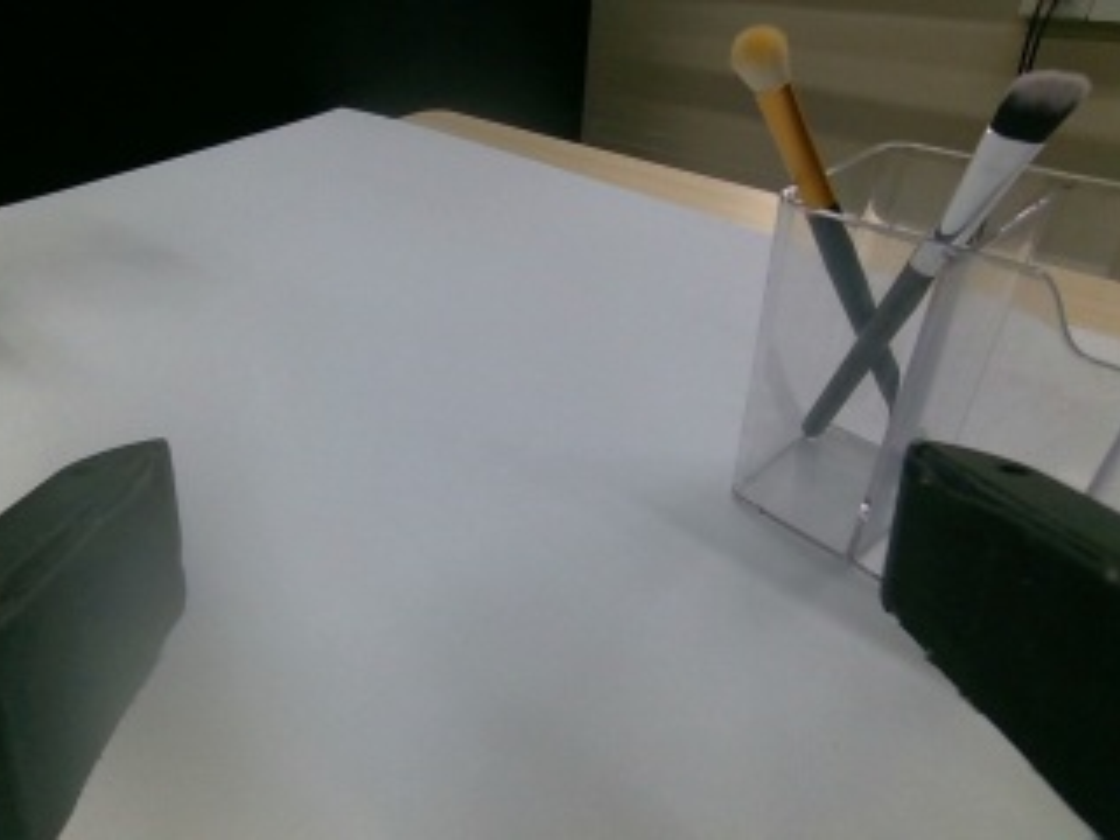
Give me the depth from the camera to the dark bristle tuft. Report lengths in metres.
around 0.129 m
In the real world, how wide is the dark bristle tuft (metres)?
around 0.010 m
